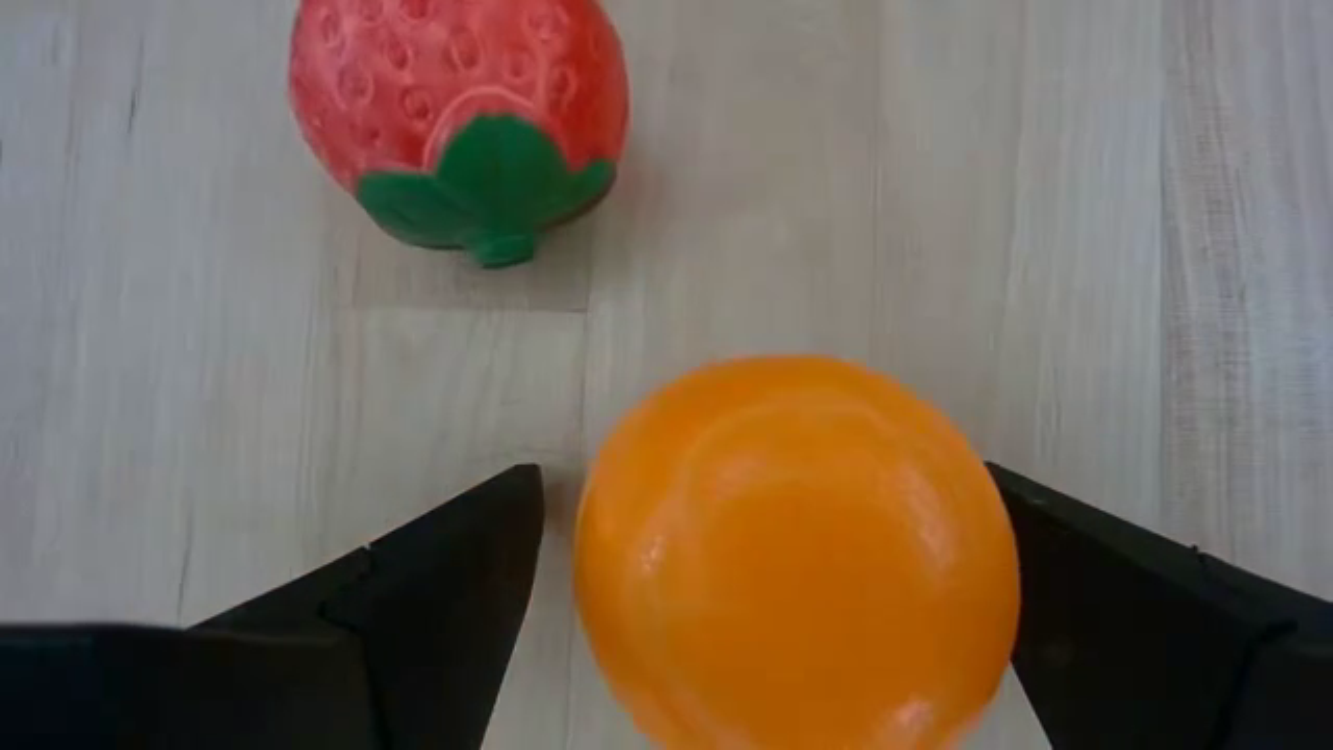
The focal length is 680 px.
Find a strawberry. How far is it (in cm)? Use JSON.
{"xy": [461, 94], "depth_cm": 7.3}
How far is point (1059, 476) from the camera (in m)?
0.108
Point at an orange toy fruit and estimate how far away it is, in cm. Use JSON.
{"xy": [798, 559], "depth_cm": 6.7}
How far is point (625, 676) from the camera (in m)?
0.071
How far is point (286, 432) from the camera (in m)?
0.112
